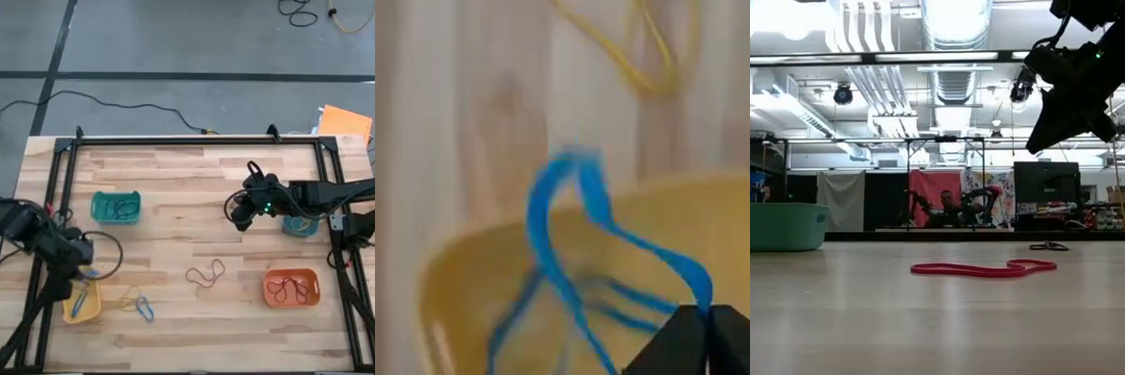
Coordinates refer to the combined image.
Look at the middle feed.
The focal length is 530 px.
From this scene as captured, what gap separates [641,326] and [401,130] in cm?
14.8

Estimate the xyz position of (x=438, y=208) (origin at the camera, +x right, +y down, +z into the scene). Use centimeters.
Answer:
(-5.5, 1.0, 25.7)

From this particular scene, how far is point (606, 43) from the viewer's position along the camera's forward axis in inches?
10.36

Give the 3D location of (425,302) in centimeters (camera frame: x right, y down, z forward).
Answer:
(-4.9, 4.2, 20.1)

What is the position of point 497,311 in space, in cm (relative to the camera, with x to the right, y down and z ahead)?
(-3.1, 6.0, 26.1)

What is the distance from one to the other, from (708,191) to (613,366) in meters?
0.103

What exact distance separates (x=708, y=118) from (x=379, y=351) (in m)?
0.196

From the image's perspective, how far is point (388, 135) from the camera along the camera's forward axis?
9.94 inches

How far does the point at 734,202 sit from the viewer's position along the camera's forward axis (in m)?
0.244

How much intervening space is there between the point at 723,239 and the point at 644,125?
0.072 meters

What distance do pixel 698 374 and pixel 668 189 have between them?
0.186 metres

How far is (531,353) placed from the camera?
0.264 m

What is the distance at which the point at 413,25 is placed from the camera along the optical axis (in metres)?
0.251

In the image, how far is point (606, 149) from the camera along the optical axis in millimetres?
267

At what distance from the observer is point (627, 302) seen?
0.269 m

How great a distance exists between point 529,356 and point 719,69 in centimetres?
17.5

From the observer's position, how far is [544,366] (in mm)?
264

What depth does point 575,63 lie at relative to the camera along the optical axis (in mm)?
262
